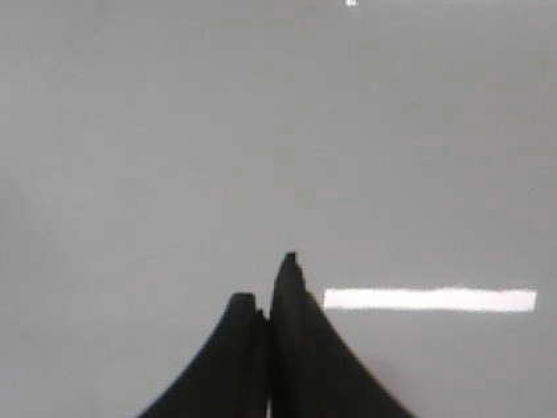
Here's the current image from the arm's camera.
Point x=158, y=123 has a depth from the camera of 0.478 m.
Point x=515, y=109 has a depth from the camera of 0.480 m.
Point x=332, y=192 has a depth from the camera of 0.472 m.
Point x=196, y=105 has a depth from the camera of 0.480 m.
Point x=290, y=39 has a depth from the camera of 0.488 m.
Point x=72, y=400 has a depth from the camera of 0.448 m.
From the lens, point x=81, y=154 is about 0.475 m away.
